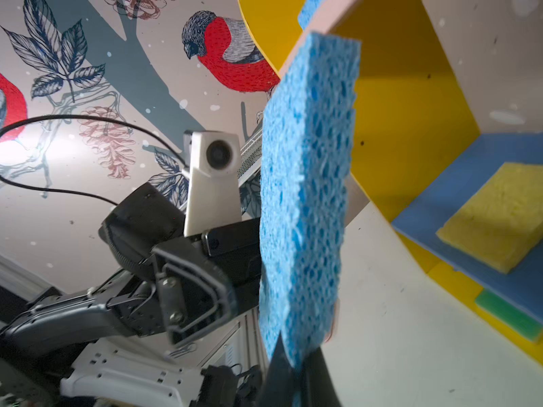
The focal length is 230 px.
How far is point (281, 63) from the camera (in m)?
0.278
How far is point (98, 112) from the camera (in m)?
0.551
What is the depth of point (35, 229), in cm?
56.1
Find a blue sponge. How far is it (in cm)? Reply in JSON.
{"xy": [309, 111], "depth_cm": 6.2}
